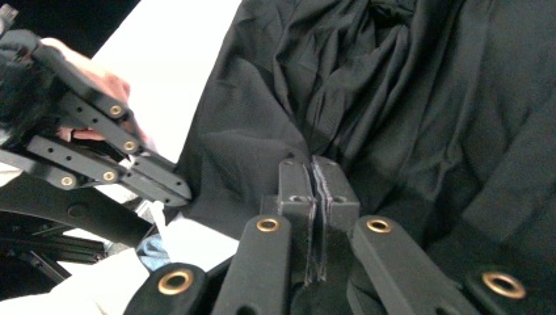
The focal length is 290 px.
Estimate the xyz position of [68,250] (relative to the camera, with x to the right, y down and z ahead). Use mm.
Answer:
(-886, 390, 1201)

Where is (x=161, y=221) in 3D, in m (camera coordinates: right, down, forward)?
(-0.080, 0.044, 0.199)

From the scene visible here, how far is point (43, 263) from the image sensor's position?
43.48 inches

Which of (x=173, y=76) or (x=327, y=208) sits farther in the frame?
(x=173, y=76)

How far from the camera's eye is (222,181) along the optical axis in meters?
0.178

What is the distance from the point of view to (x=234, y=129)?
174 mm

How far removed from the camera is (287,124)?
15.2 centimetres

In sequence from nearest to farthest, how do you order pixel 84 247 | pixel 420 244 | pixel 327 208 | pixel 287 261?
pixel 287 261 < pixel 327 208 < pixel 420 244 < pixel 84 247

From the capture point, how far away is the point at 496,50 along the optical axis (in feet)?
0.396

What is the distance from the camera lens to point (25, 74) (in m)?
0.146

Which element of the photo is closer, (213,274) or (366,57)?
(213,274)

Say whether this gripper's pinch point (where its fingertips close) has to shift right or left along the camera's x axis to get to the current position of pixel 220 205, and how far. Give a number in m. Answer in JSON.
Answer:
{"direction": "left", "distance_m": 0.043}

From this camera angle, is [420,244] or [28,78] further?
[28,78]

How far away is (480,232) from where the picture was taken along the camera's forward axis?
0.101m

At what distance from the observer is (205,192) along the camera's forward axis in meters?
0.181

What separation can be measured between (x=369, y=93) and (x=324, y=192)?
0.069 meters

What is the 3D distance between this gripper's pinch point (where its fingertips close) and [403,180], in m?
0.046

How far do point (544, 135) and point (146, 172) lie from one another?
0.619 ft

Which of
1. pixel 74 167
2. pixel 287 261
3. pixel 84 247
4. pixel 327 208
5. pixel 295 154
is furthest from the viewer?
pixel 84 247

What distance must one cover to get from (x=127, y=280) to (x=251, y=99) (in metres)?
0.259

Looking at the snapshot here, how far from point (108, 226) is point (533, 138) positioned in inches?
20.79

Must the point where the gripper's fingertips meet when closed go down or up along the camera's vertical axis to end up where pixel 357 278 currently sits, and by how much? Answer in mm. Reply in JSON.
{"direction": "down", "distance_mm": 23}

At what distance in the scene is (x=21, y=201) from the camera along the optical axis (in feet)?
1.246

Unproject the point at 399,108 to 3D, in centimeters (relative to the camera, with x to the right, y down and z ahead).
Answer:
(5.8, -2.4, 13.4)

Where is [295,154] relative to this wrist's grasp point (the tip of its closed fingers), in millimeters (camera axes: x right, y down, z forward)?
(0, -10, 25)

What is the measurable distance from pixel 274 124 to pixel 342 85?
0.043 metres

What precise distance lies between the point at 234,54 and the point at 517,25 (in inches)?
6.00
